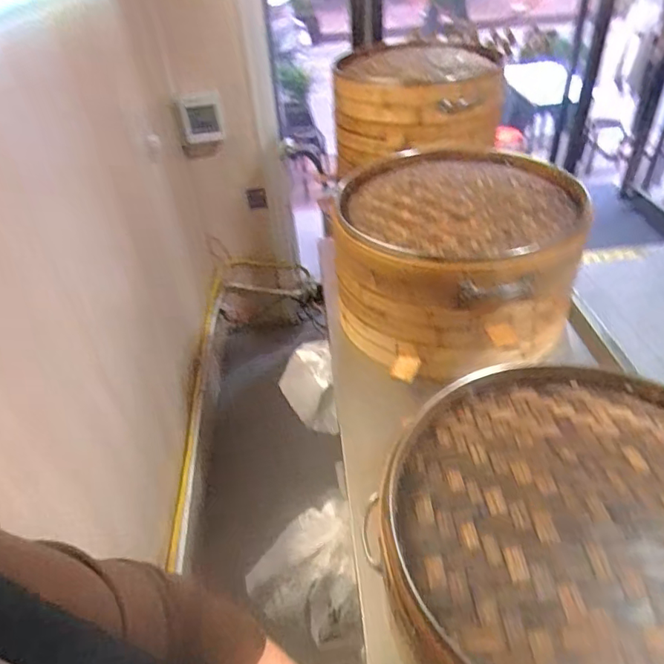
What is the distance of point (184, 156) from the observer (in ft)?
5.905

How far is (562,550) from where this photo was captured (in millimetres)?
569

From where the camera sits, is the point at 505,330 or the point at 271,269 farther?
the point at 271,269

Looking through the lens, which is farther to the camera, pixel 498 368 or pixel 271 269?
pixel 271 269

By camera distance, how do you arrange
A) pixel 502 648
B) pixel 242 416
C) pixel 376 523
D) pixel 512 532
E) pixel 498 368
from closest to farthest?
pixel 502 648
pixel 512 532
pixel 376 523
pixel 498 368
pixel 242 416

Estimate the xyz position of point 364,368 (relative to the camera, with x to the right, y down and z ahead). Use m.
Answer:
(0.090, 0.102, 1.456)

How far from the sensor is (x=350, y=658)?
0.939 meters

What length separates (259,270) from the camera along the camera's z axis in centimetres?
220.4

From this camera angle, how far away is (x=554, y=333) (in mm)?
1058

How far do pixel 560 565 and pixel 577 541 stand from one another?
3.3 cm

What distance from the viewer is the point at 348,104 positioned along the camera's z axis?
139.4cm

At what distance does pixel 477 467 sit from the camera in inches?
26.92

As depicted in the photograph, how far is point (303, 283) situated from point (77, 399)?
4.085 feet

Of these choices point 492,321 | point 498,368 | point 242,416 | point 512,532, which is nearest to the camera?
point 512,532

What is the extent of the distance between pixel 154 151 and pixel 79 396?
747 millimetres

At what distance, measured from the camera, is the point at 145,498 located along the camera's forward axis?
4.552 feet

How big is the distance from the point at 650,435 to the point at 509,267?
12.92 inches

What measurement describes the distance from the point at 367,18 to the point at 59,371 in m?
1.759

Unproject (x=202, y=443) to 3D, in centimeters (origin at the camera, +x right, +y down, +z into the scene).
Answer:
(-53.9, 46.4, 218.3)

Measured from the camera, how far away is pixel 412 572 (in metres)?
0.605

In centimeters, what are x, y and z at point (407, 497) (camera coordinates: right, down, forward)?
(9.7, 21.2, 67.3)

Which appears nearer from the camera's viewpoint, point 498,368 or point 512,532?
point 512,532

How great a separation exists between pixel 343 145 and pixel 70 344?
94.7 cm
